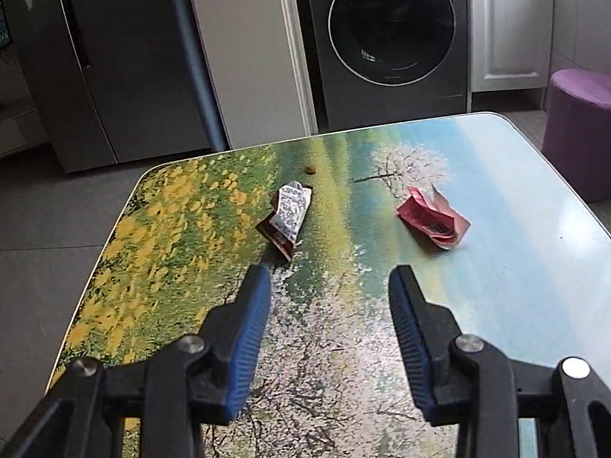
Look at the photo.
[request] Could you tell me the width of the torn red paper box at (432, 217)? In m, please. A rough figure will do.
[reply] 0.04
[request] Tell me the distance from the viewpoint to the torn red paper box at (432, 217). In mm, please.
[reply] 343
